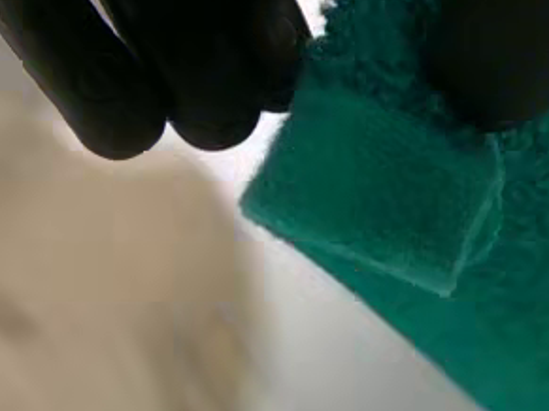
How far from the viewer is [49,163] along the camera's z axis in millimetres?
441

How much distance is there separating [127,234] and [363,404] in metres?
0.159

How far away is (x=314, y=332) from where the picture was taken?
33.0 centimetres

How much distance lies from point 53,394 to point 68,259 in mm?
71

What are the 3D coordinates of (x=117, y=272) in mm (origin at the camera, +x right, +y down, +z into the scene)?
(-80, 34, 383)

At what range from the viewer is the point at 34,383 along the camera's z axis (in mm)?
376

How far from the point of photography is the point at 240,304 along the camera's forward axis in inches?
13.91

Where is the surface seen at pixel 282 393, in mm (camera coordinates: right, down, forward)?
(3, 80, 322)

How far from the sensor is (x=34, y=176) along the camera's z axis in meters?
0.436

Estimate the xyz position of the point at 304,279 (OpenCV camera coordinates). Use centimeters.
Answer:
(1.4, 3.4, 34.8)

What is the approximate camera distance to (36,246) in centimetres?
41.4

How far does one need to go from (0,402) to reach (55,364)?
3.6cm

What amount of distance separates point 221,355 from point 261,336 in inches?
0.78

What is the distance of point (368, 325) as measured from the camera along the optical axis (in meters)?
0.321

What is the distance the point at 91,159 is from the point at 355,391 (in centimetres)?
21.9

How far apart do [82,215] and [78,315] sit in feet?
0.199

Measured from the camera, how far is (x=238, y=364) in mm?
337

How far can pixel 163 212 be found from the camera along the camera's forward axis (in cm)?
39.4
